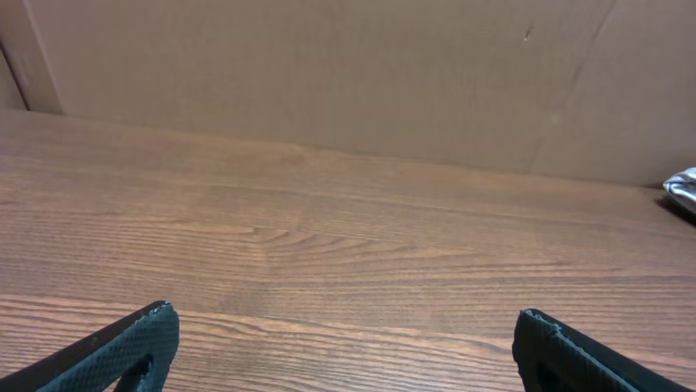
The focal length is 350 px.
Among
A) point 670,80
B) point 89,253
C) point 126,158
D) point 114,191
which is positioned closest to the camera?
point 89,253

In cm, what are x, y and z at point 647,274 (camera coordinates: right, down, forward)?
(35.7, 9.3, 41.8)

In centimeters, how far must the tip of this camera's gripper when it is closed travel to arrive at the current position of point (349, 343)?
20.6

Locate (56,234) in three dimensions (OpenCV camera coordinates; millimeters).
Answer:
(-289, 37, 345)

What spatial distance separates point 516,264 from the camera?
0.403m

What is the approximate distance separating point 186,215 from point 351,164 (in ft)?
0.871

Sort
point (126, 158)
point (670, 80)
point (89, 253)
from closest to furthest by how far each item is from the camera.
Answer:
1. point (89, 253)
2. point (126, 158)
3. point (670, 80)

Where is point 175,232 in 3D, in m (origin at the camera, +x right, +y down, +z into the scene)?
(-0.183, 0.037, 0.371)

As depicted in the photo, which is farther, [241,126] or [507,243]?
[241,126]

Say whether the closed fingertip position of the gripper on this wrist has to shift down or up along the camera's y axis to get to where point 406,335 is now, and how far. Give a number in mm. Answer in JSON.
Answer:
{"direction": "down", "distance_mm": 83}

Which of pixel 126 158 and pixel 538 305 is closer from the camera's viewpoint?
pixel 538 305

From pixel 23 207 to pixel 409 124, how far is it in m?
0.513

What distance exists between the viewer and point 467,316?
326mm

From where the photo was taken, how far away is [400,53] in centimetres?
52.3

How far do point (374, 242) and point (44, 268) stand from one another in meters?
0.313

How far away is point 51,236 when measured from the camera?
1.124 feet

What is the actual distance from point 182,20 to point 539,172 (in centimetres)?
63.6

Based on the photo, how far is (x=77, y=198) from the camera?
0.399 metres

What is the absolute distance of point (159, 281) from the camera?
1.024 feet

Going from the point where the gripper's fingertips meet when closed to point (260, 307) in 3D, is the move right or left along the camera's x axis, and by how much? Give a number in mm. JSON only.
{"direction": "left", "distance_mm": 75}

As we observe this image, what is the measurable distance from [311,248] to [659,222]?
0.546 metres

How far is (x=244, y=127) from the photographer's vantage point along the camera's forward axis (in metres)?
0.591

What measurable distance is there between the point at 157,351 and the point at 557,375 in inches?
3.70

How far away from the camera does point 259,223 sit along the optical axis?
0.404 meters

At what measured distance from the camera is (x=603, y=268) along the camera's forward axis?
16.42 inches

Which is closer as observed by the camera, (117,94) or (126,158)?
(126,158)

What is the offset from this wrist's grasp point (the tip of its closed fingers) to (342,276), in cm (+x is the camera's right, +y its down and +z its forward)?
(-0.6, 4.4, 25.4)
